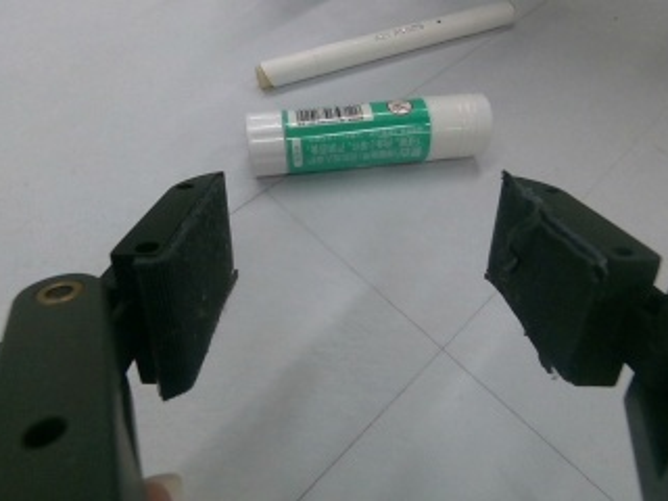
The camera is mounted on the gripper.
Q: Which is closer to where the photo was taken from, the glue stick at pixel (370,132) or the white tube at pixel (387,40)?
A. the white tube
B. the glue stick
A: B. the glue stick
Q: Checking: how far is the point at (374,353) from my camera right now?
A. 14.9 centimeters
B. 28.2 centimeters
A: A. 14.9 centimeters
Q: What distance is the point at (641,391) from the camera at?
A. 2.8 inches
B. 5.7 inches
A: A. 2.8 inches
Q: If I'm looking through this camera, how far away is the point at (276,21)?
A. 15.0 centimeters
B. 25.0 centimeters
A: B. 25.0 centimeters
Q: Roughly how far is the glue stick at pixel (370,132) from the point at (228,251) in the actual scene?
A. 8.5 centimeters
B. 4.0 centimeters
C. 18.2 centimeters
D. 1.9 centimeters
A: A. 8.5 centimeters
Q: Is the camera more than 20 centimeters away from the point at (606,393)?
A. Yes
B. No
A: B. No
